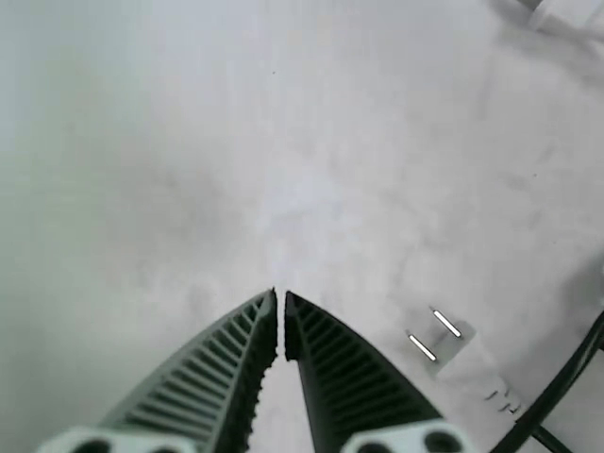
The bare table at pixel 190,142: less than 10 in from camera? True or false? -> true
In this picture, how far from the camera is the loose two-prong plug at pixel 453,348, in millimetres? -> 153 mm
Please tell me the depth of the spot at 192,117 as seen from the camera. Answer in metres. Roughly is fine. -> 0.14 m
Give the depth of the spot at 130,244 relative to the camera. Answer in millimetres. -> 156 mm
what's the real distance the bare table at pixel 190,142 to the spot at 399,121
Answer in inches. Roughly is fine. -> 3 in
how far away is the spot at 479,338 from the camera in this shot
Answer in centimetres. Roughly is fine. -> 15 cm
